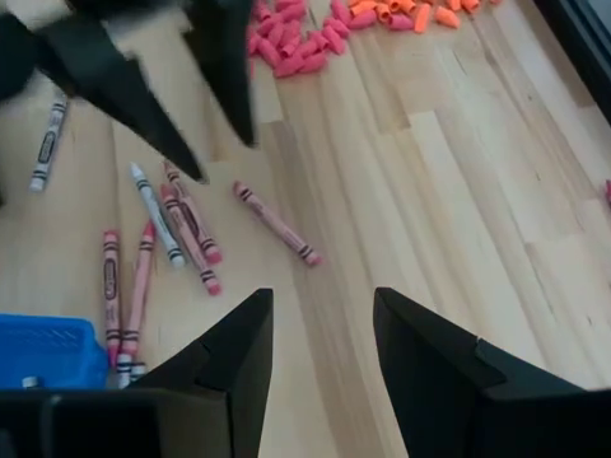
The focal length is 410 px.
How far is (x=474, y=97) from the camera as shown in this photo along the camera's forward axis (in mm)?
347

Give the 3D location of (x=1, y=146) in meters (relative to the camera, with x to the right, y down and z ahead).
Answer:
(-0.238, -0.065, 0.312)

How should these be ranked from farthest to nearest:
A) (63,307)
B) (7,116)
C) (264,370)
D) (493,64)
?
1. (493,64)
2. (7,116)
3. (63,307)
4. (264,370)

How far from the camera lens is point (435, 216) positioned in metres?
0.305

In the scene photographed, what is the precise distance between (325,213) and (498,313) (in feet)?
0.443

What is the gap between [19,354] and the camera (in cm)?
25.3

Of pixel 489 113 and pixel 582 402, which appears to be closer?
pixel 582 402

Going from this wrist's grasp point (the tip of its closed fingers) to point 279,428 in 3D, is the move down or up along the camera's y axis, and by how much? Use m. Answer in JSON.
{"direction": "down", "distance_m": 0.101}

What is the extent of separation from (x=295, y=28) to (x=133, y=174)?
187mm

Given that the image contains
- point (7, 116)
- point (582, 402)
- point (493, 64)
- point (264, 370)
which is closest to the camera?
point (582, 402)

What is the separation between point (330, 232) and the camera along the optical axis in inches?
11.70

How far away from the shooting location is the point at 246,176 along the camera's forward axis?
0.311 m

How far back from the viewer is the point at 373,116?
336mm

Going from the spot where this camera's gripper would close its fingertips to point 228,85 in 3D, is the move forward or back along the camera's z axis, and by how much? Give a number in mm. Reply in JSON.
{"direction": "forward", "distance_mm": 110}

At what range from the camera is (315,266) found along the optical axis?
0.287 metres

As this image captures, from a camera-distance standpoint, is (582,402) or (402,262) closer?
(582,402)

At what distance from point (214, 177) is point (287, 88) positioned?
0.327ft

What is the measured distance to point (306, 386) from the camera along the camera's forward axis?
258mm

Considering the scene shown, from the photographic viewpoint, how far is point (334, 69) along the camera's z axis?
0.353 metres

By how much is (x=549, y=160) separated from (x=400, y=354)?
30.2cm

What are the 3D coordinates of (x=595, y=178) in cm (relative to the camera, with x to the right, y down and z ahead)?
(22.0, -3.8, 32.2)

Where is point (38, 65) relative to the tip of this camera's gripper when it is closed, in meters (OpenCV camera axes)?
(-0.105, -0.080, 0.040)

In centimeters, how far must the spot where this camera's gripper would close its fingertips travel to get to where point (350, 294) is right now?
17.5

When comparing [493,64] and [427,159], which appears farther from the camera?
[493,64]

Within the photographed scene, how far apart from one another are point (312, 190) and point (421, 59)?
16.0 cm

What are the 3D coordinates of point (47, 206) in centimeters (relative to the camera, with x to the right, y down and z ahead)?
(-19.0, -1.6, 29.5)
